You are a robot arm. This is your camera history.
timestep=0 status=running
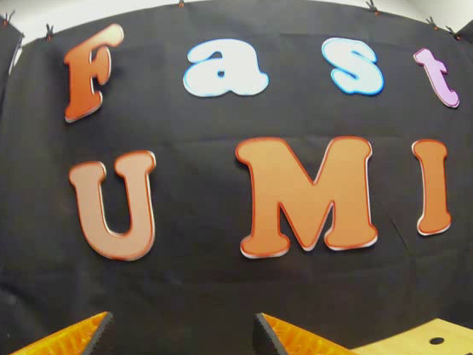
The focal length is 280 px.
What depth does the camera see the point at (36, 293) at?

61.3 cm

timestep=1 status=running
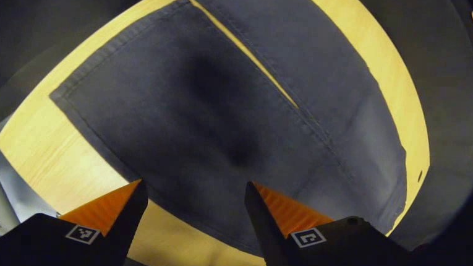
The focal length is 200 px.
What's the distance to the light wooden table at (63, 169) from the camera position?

11.6 cm

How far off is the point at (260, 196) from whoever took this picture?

13.0 cm

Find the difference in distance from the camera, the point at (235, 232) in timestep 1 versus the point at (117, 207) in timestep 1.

8.3 cm

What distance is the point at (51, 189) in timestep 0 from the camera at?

69.4 cm

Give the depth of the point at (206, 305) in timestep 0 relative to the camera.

64.5 cm

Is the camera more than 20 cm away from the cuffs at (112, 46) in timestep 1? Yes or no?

No

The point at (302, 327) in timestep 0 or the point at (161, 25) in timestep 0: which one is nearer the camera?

The point at (302, 327) in timestep 0

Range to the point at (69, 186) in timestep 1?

11.8 cm

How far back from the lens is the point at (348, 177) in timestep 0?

68.8 cm

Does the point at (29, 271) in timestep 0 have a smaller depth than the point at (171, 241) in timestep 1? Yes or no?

No

